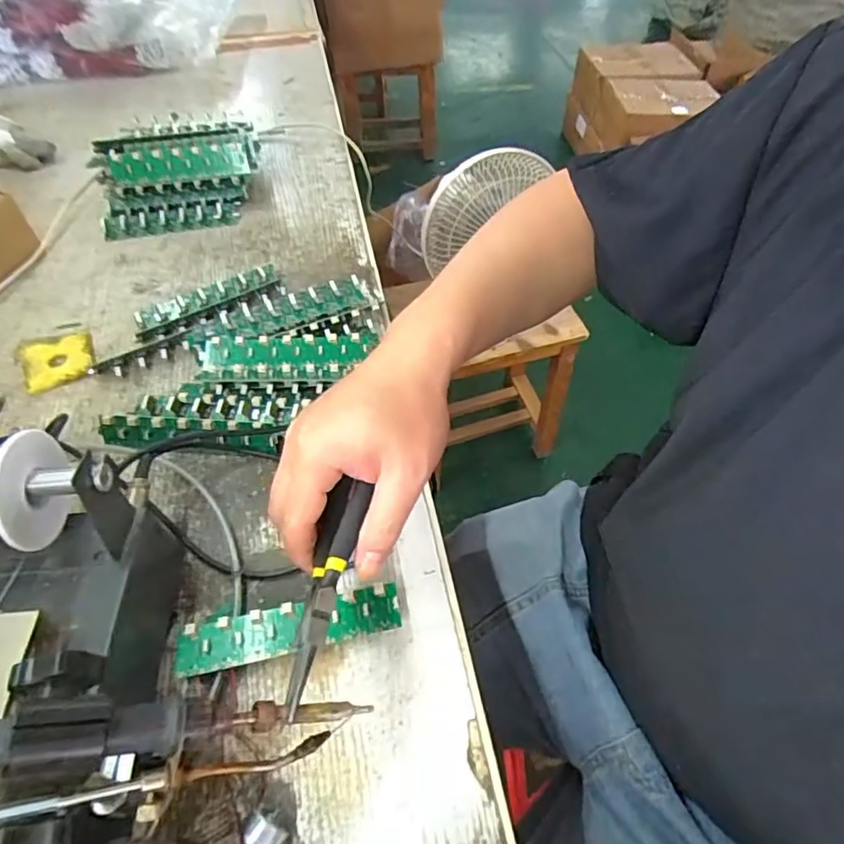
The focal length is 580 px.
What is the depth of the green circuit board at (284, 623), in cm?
37.6
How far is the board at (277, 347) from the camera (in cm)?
51.0
